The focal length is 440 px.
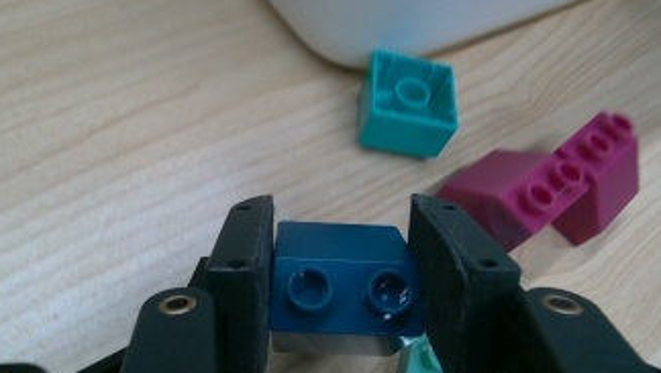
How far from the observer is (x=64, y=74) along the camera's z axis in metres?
0.163

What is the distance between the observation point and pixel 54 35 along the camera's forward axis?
172mm

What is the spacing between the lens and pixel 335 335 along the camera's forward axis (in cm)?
9.1

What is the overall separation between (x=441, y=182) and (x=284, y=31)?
9.7 centimetres

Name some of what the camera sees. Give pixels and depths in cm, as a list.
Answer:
- dark blue brick (343, 288): 9.2 cm
- magenta bricks (560, 180): 14.5 cm

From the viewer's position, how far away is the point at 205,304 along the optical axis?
0.225 feet

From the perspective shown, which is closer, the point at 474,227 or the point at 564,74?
the point at 474,227

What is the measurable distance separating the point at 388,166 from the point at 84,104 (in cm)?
11.7

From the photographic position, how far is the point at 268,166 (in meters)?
0.162

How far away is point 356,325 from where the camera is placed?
0.091 m

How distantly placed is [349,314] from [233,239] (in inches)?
1.15

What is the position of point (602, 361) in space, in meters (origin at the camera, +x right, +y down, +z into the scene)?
(0.035, 0.023, 0.058)

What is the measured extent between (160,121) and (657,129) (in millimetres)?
225

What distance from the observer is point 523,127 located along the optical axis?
0.201 meters

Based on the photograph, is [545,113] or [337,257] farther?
[545,113]

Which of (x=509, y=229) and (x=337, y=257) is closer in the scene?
(x=337, y=257)

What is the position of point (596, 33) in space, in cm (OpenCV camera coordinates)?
(14.2, -8.2, 25.1)

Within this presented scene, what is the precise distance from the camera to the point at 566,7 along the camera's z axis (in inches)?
10.16
